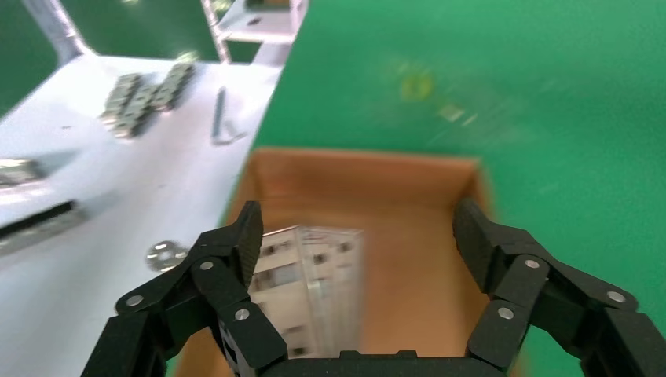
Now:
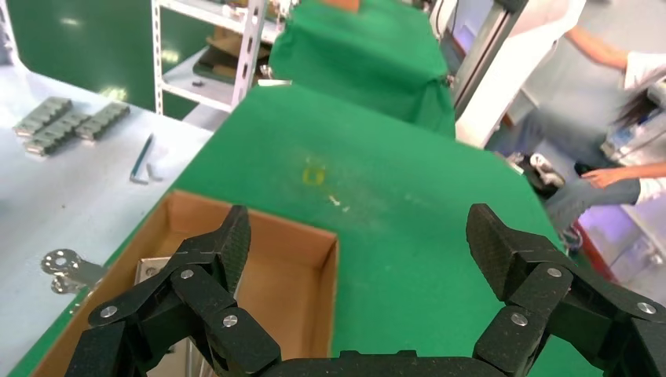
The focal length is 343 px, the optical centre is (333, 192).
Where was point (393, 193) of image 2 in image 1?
[527, 85]
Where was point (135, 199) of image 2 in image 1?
[223, 163]
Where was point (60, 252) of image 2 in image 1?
[161, 245]
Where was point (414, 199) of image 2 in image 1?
[558, 87]
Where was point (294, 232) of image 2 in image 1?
[415, 170]
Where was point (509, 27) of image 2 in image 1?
out of view
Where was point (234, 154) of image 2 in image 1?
[313, 86]
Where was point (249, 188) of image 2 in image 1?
[341, 124]
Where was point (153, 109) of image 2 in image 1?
[218, 61]
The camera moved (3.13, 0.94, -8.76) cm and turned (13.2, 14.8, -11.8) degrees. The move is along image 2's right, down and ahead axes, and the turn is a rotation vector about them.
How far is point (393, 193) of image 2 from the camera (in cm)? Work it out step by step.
Same point in image 1: (527, 85)
Lens distortion: small
With the camera's turn undone = (527, 85) rotated by (-13.2, -14.8, 11.8) degrees = (427, 201)
Parallax in x = 427 - 393 = 34 px
Pixels from centre = 427 - 333 = 94 px
Depth = (focal length * move right - pixels from centre * move ahead) / parallax = (343 * 3.13 - 94 * (-8.76)) / 34 = (1073.59 - (-823.44)) / 34 = 1897.03 / 34 = 55.8 cm
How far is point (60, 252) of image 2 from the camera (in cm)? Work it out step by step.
Same point in image 1: (161, 245)
Lens distortion: small
With the camera's turn undone = (161, 245) rotated by (-13.2, -14.8, 11.8) degrees = (-5, 292)
Parallax in x = -5 - 60 = -65 px
Pixels from centre = -5 - 333 = -338 px
Depth = (focal length * move right - pixels from centre * move ahead) / parallax = (343 * 3.13 - (-338) * (-8.76)) / (-65) = (1073.59 - 2960.88) / (-65) = -1887.29 / (-65) = 29.0 cm
